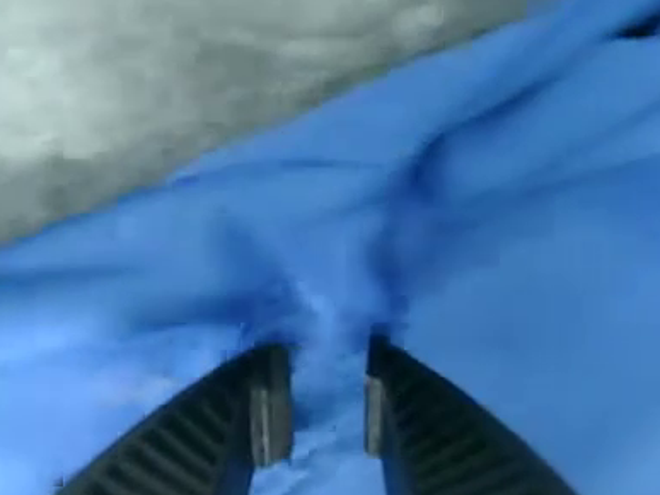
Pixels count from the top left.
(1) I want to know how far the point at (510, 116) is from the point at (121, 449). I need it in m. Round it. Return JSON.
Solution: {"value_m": 0.07}
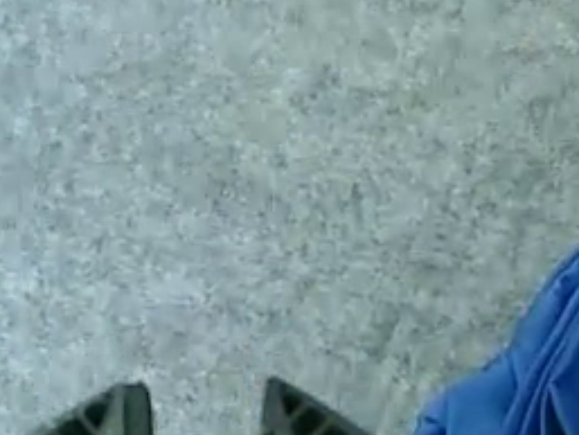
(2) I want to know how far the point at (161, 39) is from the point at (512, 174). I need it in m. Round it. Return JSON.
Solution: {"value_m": 0.12}
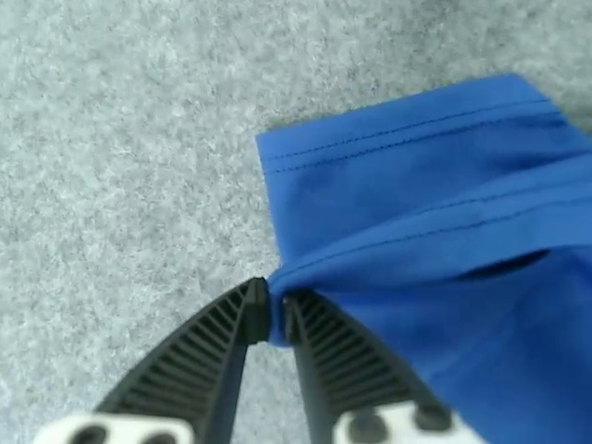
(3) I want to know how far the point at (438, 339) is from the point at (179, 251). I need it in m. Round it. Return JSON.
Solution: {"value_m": 0.11}
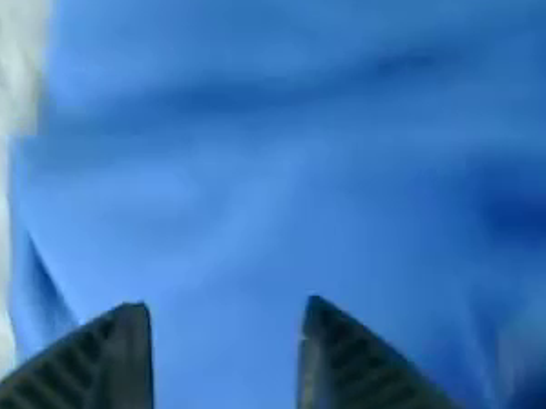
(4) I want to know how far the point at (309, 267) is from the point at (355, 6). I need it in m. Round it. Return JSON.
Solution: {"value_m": 0.06}
